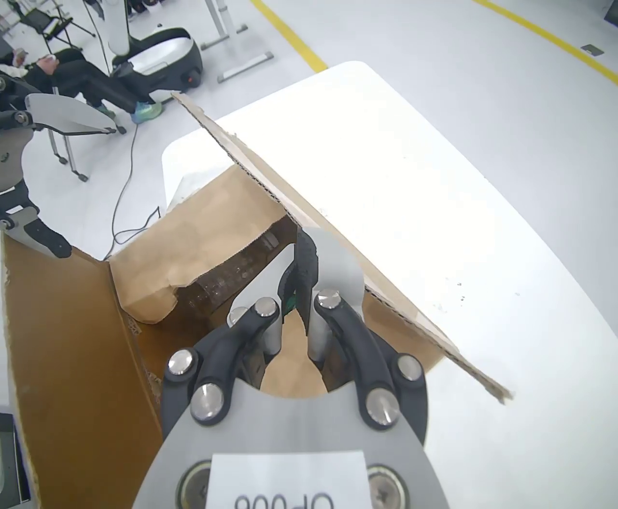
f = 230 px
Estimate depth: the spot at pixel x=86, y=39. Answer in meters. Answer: 2.755
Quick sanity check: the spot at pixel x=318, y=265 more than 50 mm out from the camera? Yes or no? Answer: yes
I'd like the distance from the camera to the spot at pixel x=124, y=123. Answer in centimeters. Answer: 174.1
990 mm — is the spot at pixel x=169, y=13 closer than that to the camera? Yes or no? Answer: no
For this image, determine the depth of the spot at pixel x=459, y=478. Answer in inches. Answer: 9.9
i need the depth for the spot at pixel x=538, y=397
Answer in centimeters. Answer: 26.1
